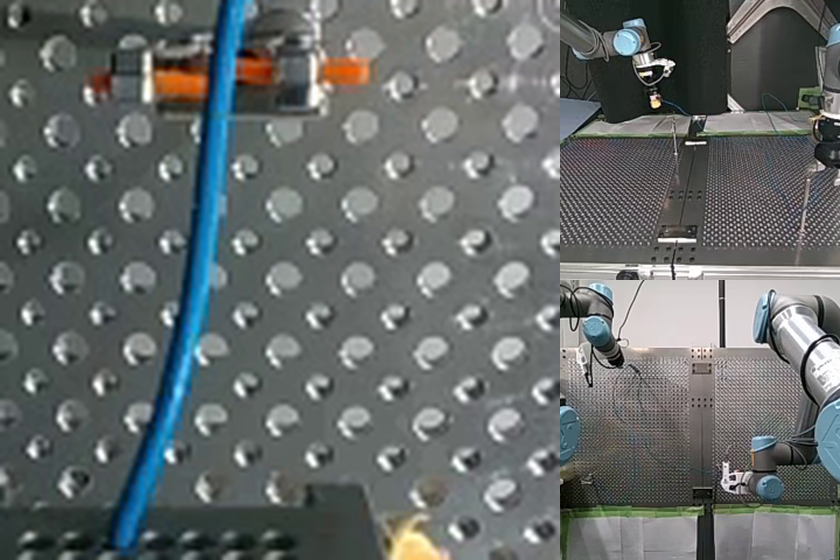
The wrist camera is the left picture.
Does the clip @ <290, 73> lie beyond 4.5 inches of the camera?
yes
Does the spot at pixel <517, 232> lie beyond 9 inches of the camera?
yes
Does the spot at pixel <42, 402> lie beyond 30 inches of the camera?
no
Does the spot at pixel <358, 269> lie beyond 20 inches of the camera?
no
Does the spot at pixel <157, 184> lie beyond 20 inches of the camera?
no
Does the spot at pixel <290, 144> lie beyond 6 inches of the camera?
yes
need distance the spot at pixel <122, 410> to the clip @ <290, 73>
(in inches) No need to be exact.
8
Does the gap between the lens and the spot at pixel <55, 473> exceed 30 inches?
no
